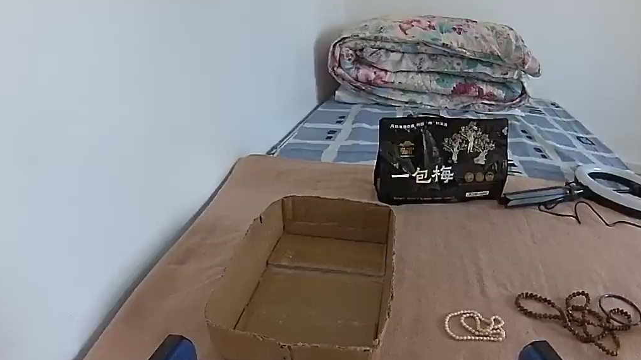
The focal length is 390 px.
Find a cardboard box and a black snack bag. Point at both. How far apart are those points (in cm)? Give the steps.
Cardboard box: at (300, 300), depth ≈ 45.2 cm
Black snack bag: at (430, 158), depth ≈ 64.3 cm
Gap across the image ≈ 28.1 cm
Depth gap = 64.3 − 45.2 = 19.1 cm
Distance = √(gap across the image² + depth gap²) = √(28.1² + 19.1²) = 34.0 cm
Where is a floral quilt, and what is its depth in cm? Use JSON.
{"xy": [433, 61], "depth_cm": 123.1}
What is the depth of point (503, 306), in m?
0.447
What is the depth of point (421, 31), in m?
1.169
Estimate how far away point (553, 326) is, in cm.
41.4
